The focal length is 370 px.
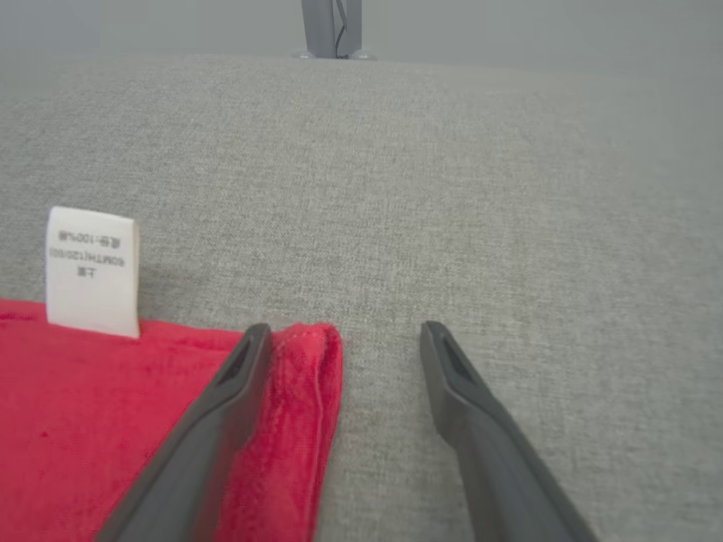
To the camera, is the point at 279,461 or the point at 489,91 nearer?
the point at 279,461

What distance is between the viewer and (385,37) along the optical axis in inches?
18.82

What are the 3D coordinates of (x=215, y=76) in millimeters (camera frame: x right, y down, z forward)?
(-79, -106, 206)

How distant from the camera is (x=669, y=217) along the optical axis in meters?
0.139

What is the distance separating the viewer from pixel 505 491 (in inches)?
2.35

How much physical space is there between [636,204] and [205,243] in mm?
157

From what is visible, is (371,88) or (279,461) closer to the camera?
(279,461)

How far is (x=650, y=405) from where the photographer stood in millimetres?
96

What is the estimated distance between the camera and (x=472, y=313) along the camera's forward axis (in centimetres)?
11.1

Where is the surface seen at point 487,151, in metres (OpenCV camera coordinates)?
(0.052, -0.049, 0.162)

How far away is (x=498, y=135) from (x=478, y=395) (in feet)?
0.430

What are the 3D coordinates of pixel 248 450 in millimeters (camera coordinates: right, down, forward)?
(-27, 43, 84)

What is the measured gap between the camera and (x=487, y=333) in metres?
0.107

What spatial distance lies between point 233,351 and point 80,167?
0.408 ft

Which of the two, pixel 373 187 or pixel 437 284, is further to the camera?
pixel 373 187

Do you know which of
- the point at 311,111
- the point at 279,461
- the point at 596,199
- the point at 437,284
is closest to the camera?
the point at 279,461

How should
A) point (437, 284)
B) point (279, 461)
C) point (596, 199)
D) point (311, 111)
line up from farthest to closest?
point (311, 111), point (596, 199), point (437, 284), point (279, 461)

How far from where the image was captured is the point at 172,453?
2.41 inches

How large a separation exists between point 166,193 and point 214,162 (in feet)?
0.080

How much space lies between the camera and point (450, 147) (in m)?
0.163

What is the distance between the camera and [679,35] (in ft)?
1.399

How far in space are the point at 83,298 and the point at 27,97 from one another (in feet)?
0.593

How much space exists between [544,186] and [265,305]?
0.374 feet
